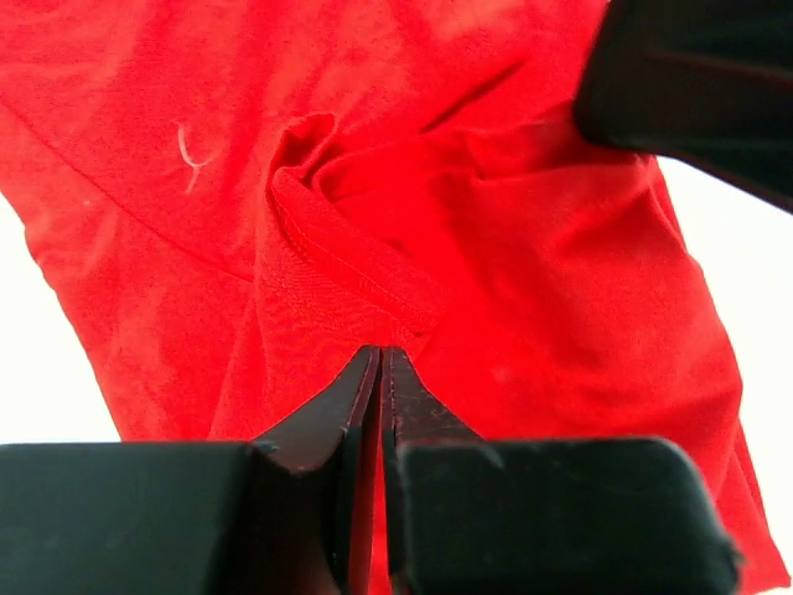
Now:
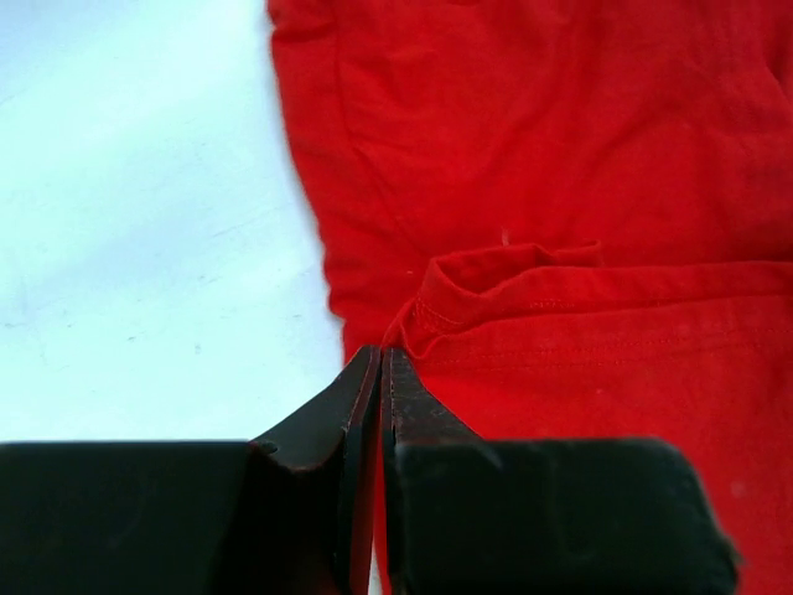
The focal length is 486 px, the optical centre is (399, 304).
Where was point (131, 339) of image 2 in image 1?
out of view
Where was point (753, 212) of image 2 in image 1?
[457, 20]
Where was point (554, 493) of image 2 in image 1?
on the gripper
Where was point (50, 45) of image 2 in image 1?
out of view
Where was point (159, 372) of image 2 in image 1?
out of view
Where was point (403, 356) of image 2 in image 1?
on the gripper
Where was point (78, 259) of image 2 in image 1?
out of view
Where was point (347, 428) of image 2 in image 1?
on the gripper
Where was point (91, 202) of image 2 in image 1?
out of view
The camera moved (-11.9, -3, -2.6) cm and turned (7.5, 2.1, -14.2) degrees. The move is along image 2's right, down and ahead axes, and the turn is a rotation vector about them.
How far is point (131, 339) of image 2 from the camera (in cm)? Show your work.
In image 1: out of view, so can't triangulate
Depth by eye ≈ 23.5 cm
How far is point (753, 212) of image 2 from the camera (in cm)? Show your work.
In image 1: (457, 20)
Lens distortion: small
Corrected for the turn = (457, 20) rotated by (-7.5, -2.1, 14.2) degrees = (492, 119)
Shift in x = 492 - 753 = -261 px
Pixels from centre = 492 - 399 = 93 px
Depth = (focal length * move right - pixels from centre * move ahead) / shift = (486 * (-11.9) - 93 * (-2.6)) / (-261) = (-5783.4 - (-241.8)) / (-261) = -5541.6 / (-261) = 21.2 cm
